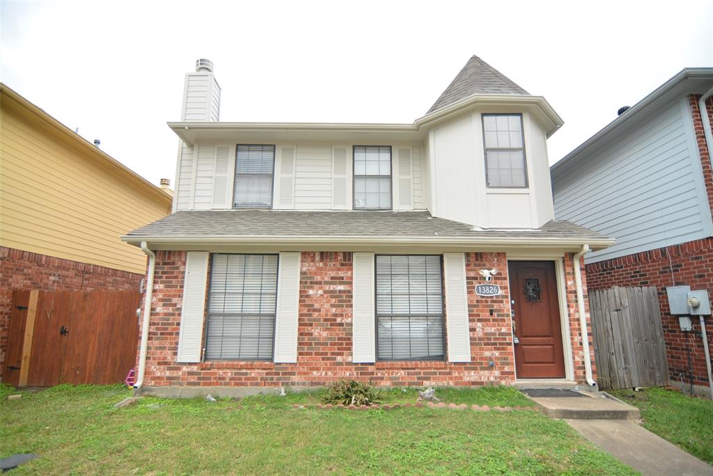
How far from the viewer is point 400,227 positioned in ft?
21.1

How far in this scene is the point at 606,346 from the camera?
21.4ft

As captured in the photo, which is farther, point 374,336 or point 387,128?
point 387,128

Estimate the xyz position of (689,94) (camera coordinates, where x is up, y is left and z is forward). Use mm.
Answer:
(2517, -5832, 6281)

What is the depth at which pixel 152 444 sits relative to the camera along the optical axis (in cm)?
395

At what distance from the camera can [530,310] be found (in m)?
6.38

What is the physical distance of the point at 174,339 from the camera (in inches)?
237

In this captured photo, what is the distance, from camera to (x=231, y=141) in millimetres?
7723

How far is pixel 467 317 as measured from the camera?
610 centimetres

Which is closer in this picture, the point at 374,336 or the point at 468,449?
the point at 468,449

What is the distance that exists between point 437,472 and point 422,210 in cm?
511

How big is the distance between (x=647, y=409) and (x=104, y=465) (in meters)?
6.84

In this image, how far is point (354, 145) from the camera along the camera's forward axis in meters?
7.88

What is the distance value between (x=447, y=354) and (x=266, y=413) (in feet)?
9.85

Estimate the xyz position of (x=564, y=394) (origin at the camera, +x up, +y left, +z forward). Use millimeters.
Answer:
(-2426, -3226, 5570)

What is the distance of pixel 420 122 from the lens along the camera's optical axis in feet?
23.7

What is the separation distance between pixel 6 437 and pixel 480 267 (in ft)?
22.3

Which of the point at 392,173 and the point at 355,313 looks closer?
the point at 355,313

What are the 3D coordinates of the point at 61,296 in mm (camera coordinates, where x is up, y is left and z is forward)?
(-1159, 5810, 7070)

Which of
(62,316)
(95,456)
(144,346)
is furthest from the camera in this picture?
(62,316)

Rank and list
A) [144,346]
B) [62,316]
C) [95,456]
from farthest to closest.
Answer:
[62,316], [144,346], [95,456]

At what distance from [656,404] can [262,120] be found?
27.6ft

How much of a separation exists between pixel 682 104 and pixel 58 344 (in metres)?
12.4
